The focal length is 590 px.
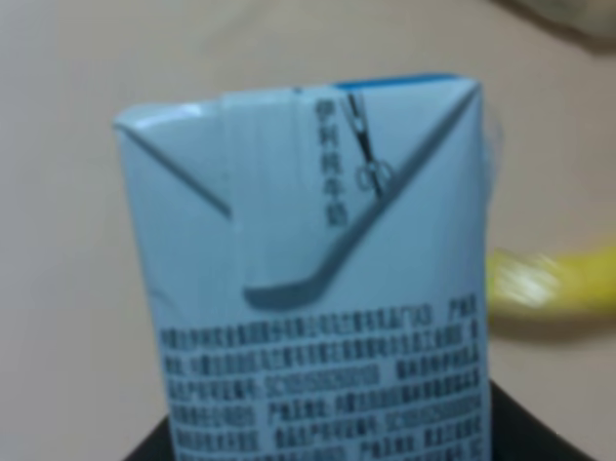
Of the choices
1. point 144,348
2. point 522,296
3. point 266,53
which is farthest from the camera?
point 266,53

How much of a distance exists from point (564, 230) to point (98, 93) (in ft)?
0.968

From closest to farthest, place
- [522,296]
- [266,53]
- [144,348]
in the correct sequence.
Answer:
[522,296] < [144,348] < [266,53]

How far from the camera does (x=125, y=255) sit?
0.346m

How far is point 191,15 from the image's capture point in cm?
40.1

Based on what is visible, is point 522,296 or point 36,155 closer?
point 522,296

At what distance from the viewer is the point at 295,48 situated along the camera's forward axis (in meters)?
0.386

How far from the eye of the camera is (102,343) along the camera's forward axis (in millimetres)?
330

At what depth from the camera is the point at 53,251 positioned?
351 millimetres

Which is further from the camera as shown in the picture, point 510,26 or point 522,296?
point 510,26

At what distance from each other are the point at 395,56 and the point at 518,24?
79 mm

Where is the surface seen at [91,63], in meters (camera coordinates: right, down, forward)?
(-0.142, -0.110, 0.394)

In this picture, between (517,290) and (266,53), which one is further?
(266,53)

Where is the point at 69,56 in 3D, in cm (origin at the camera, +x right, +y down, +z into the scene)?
(-15.8, -11.6, 39.9)

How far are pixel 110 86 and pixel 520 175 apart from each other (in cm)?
26.0

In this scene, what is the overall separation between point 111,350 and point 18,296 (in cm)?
6.7

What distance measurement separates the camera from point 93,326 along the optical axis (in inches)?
13.13

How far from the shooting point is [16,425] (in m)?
0.319

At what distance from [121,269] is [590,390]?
10.20 inches

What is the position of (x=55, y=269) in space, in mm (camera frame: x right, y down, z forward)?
(-146, 23, 347)

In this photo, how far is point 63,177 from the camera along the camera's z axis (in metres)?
0.367

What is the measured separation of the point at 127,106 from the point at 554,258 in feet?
0.877

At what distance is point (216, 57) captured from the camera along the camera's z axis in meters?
0.388
